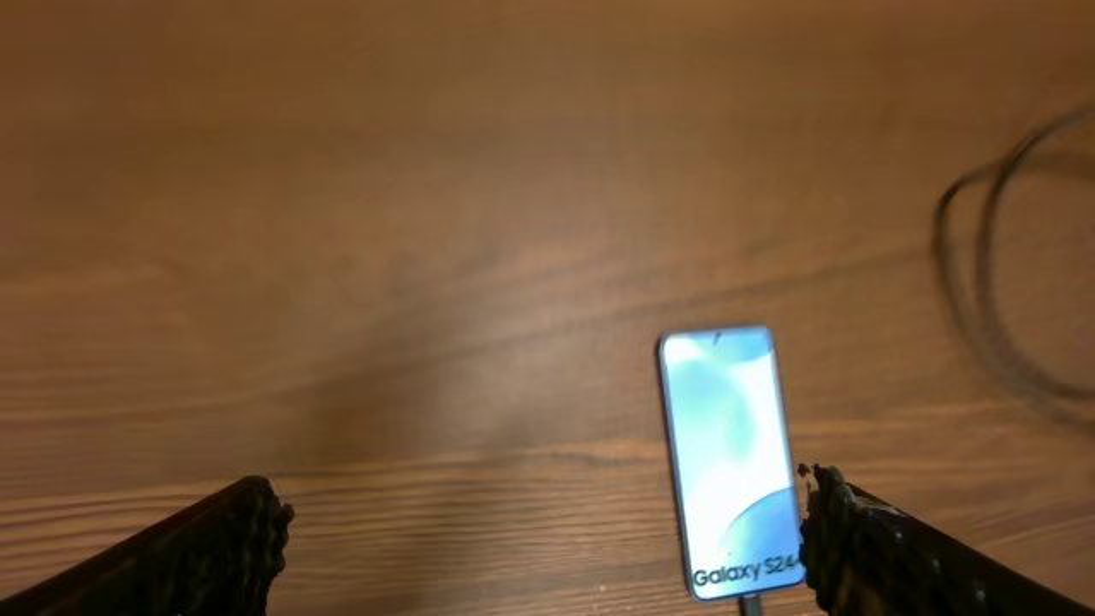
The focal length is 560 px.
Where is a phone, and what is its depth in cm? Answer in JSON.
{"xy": [721, 375], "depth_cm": 34.6}
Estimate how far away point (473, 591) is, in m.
0.31
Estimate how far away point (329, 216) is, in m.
0.33
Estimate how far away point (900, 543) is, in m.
0.07
